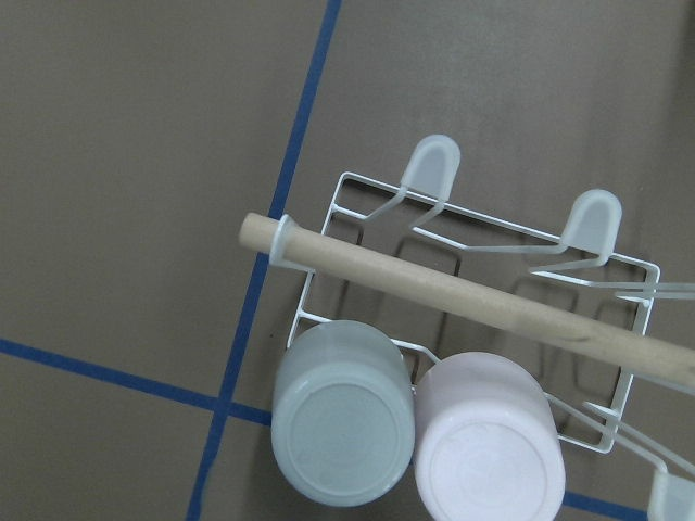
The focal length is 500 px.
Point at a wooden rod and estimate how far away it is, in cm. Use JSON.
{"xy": [456, 294], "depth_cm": 18.5}
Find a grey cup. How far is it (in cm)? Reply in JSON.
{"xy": [342, 429], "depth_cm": 19.7}
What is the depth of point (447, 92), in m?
0.365
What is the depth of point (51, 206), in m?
0.369
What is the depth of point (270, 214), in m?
0.363
